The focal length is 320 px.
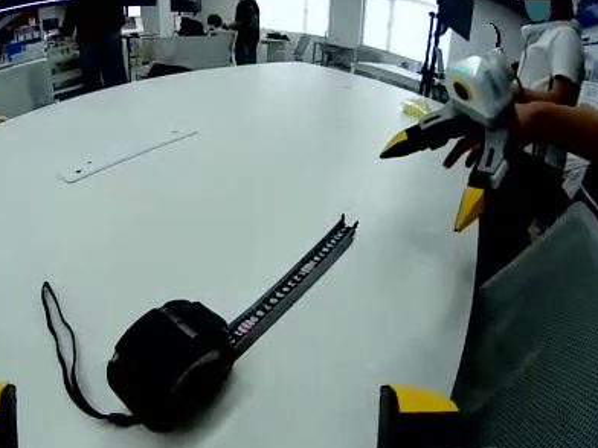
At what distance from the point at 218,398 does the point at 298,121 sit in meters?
0.694

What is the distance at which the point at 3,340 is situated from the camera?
0.180m

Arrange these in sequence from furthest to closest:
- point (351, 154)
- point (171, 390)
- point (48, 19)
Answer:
1. point (48, 19)
2. point (351, 154)
3. point (171, 390)

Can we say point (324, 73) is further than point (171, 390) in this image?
Yes

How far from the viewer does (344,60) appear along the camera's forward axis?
528.3 cm

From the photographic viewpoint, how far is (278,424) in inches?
8.05

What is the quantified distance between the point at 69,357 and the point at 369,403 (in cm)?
25.5

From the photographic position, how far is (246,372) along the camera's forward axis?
0.234 meters

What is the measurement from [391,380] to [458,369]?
3.40 inches

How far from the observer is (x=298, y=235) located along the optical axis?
39.2 cm

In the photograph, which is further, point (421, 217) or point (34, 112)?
point (34, 112)

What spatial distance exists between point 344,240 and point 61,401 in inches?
13.29

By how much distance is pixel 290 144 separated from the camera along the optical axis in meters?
0.637

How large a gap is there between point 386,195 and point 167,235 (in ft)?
1.170

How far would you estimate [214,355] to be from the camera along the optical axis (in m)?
0.183

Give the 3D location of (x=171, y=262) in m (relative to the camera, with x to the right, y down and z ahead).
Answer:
(-0.133, 0.041, 0.314)

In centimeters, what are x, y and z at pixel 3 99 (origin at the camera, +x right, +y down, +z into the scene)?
(-97.4, -46.8, 68.8)

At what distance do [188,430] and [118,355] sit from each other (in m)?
0.084

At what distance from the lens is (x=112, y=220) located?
1.146 feet

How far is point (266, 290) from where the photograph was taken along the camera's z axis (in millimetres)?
311

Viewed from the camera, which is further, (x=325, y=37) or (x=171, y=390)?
(x=325, y=37)

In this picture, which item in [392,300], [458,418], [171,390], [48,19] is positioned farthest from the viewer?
[48,19]

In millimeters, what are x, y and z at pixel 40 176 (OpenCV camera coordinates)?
(-427, -90, 405)
